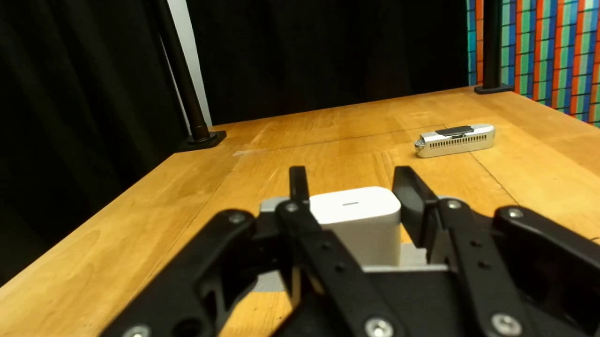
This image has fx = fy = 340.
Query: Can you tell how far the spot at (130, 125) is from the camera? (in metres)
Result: 0.585
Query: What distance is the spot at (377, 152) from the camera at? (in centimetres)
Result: 46.4
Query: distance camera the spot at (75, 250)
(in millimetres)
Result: 361
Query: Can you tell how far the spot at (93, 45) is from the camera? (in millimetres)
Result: 523
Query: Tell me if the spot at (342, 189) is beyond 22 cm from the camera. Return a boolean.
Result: True
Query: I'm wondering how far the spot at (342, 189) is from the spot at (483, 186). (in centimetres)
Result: 13.9
